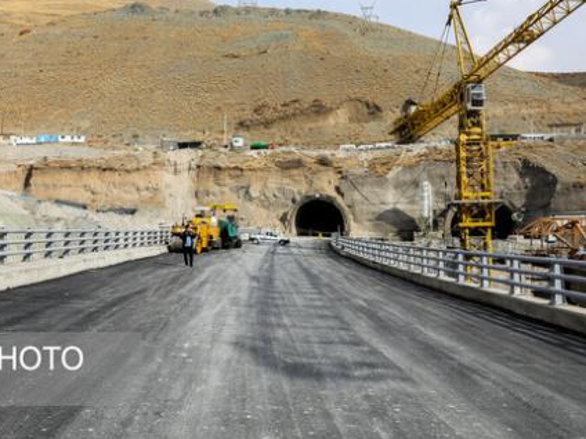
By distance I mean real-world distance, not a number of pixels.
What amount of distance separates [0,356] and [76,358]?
0.81 meters

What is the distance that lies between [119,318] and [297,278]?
11.2 meters

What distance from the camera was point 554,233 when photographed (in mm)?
48155

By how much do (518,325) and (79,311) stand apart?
7.72m

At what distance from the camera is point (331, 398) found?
5977mm

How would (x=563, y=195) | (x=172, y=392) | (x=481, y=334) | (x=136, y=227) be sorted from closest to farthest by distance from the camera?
(x=172, y=392), (x=481, y=334), (x=136, y=227), (x=563, y=195)

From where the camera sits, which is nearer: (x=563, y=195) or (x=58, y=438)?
(x=58, y=438)

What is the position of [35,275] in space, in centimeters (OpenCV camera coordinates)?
(-679, 147, 1716)

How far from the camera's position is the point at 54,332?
9.00 metres

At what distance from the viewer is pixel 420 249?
74.5 feet

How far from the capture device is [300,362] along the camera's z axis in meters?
7.55

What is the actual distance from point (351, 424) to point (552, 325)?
809 centimetres

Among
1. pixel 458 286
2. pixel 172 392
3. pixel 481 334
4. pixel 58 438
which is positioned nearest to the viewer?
pixel 58 438

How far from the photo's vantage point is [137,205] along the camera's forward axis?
3008 inches

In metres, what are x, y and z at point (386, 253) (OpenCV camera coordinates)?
(4.22, 1.53, 29.98)

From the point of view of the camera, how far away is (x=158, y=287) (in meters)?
16.3

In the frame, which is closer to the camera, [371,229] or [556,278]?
[556,278]

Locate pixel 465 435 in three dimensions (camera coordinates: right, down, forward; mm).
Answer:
(1293, 1627, 5029)

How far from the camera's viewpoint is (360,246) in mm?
36801

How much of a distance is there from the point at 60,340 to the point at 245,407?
3842mm

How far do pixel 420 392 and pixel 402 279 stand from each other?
17.9 m

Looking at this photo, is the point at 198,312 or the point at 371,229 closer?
the point at 198,312

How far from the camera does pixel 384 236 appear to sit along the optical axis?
7548 cm
